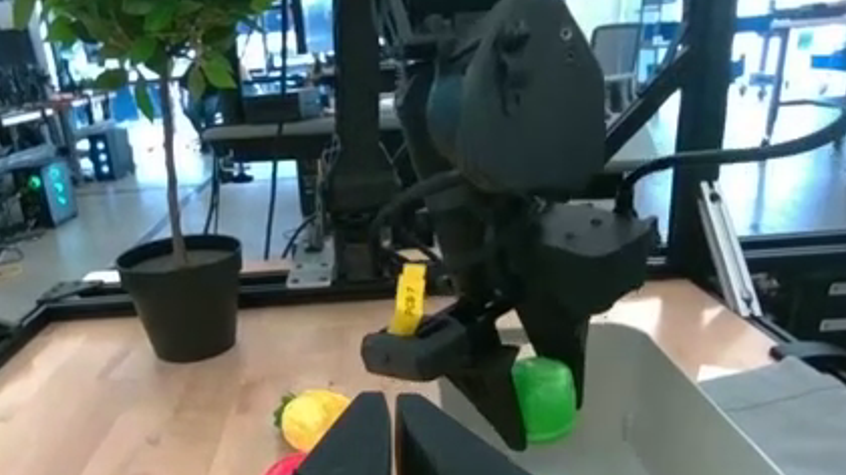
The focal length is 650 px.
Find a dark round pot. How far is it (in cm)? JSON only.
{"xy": [184, 294], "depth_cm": 58.9}
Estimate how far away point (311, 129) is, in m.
1.170
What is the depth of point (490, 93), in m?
0.259
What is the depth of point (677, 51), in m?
0.626
